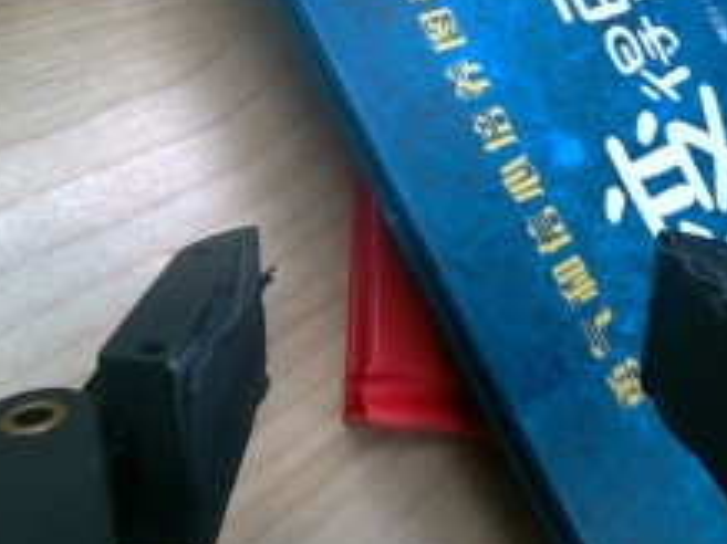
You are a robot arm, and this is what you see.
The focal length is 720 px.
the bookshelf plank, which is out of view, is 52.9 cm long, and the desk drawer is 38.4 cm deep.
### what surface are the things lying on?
a light wood-grain tabletop

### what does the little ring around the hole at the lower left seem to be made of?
brass-coloured metal

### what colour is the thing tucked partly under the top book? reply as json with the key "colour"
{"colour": "red"}

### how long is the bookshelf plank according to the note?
52.9 cm

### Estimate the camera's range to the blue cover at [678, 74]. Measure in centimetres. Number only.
13.9

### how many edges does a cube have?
a cube has 12 edges.

